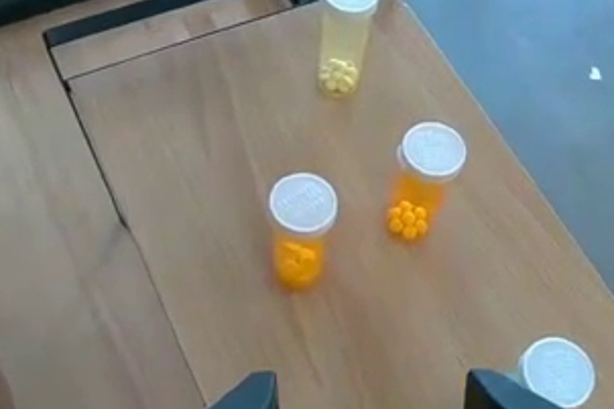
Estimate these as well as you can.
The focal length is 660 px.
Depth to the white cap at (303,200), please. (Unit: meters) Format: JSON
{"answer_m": 0.25}
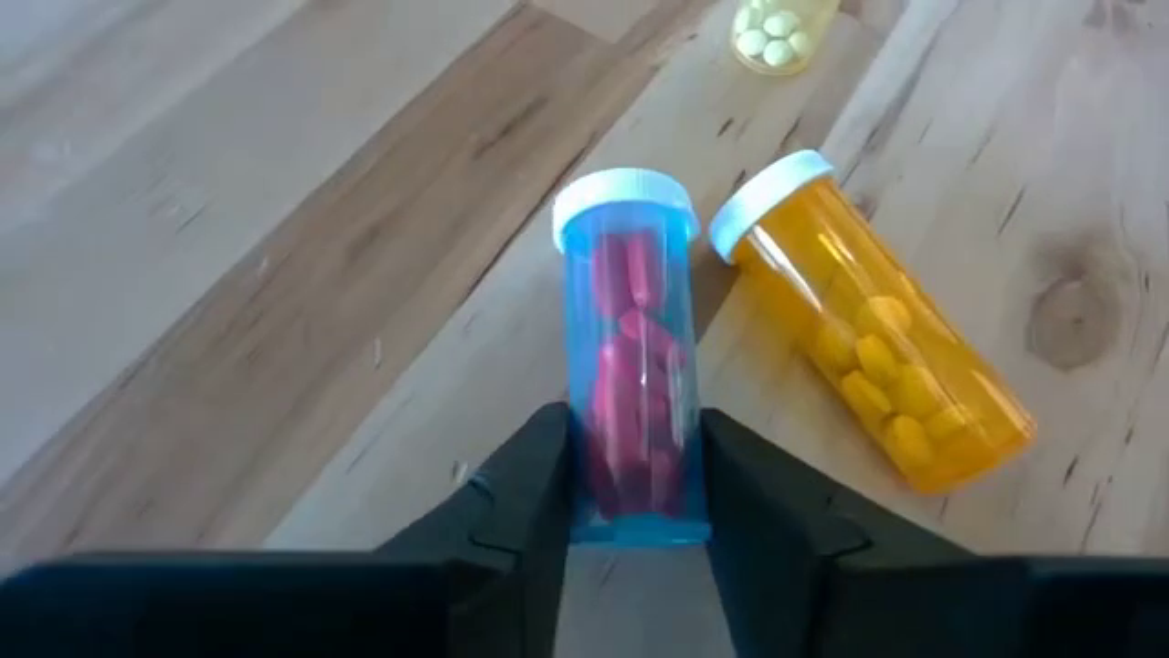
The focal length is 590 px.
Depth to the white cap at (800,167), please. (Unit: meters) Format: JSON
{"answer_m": 0.11}
